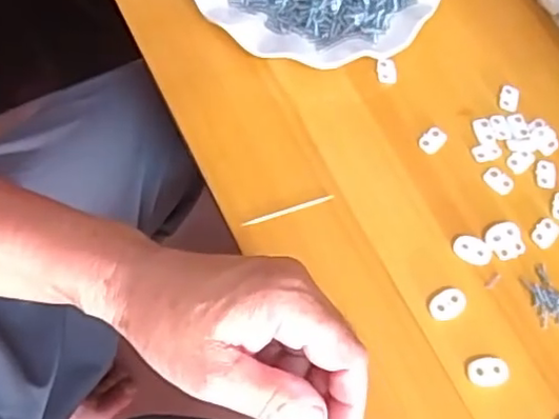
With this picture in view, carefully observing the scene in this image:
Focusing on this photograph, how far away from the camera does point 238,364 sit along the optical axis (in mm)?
294

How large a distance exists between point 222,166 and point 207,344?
0.524ft

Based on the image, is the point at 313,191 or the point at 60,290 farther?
the point at 313,191

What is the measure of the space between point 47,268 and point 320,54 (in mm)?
231

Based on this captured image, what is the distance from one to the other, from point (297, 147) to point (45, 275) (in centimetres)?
18.4

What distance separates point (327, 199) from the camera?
41.5 cm

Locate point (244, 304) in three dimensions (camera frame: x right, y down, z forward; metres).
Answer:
(-0.016, 0.043, 0.294)

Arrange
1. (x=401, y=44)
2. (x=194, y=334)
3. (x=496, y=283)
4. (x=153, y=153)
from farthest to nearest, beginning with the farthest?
(x=153, y=153)
(x=401, y=44)
(x=496, y=283)
(x=194, y=334)

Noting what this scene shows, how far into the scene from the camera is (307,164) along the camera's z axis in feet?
1.395

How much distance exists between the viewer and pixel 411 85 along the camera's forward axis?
45.6 cm

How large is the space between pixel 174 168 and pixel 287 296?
0.283 m

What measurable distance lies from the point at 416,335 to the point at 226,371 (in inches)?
5.41

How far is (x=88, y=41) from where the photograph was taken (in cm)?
84.7

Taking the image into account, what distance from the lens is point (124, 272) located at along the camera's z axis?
0.309m

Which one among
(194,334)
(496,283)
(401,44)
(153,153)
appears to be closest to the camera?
(194,334)

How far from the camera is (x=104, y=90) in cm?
57.0

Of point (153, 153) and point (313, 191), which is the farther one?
point (153, 153)

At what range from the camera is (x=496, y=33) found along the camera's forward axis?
47.7cm

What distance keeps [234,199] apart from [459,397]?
18.0 cm

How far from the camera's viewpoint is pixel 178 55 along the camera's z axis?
451mm

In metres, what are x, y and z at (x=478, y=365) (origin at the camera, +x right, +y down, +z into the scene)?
(0.115, 0.090, 0.374)

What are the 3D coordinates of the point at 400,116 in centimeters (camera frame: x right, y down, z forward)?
(8.2, -6.3, 44.3)

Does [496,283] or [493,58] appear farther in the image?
[493,58]
